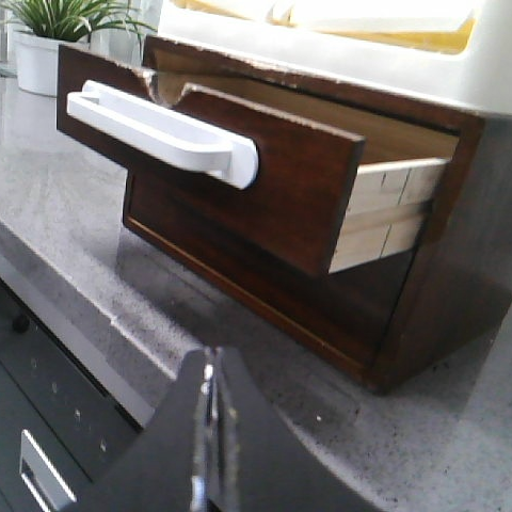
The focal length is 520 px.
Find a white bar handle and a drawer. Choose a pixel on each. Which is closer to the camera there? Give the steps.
White bar handle: at (50, 490), depth ≈ 58.7 cm
Drawer: at (336, 197), depth ≈ 27.1 cm
Compare the depths: 27.1 < 58.7
Closer to the camera: drawer
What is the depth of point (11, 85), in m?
1.32
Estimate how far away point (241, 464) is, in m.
0.07
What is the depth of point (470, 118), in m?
0.32
